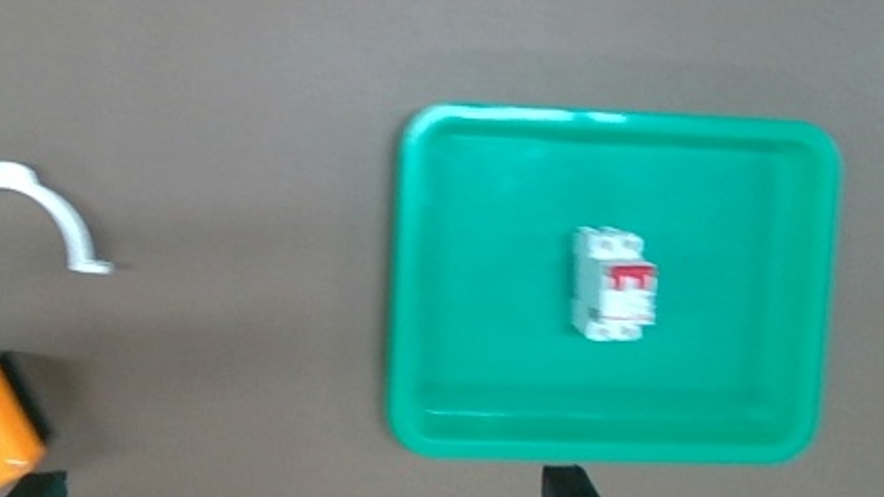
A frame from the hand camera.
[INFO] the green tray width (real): 33.9 centimeters.
